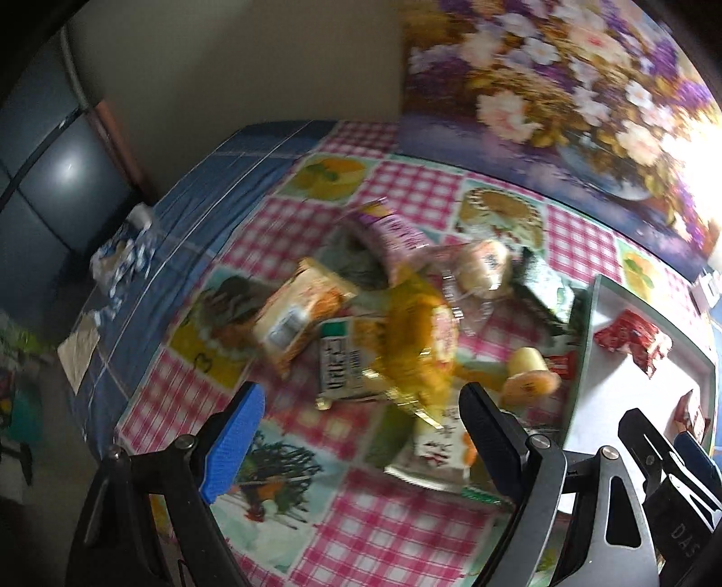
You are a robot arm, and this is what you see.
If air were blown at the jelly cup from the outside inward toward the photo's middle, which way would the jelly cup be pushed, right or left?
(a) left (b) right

(a)

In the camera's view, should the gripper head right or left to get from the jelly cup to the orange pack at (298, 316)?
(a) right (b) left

(b)

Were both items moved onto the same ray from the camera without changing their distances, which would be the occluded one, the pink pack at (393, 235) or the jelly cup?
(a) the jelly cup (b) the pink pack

(b)

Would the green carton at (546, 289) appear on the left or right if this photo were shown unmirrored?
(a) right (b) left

(a)

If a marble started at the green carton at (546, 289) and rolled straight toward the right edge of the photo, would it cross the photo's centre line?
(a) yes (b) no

(b)

